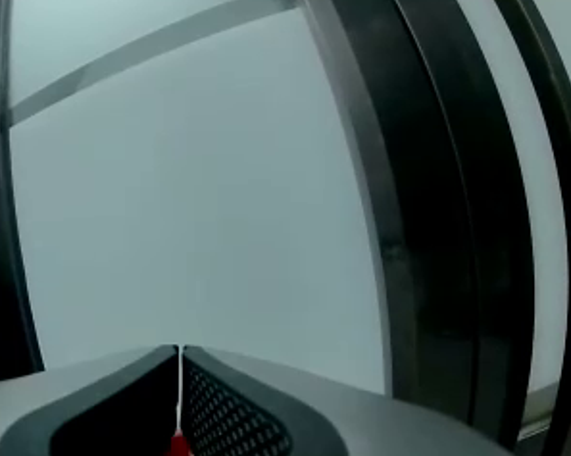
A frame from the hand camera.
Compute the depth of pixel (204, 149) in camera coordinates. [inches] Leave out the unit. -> 14.5
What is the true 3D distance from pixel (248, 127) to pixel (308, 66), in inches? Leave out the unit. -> 4.4
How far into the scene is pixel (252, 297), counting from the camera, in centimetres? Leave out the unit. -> 37.6
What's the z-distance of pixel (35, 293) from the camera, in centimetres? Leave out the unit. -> 39.3
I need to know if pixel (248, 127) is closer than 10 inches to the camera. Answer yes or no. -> No
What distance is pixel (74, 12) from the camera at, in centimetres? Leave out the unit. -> 36.1
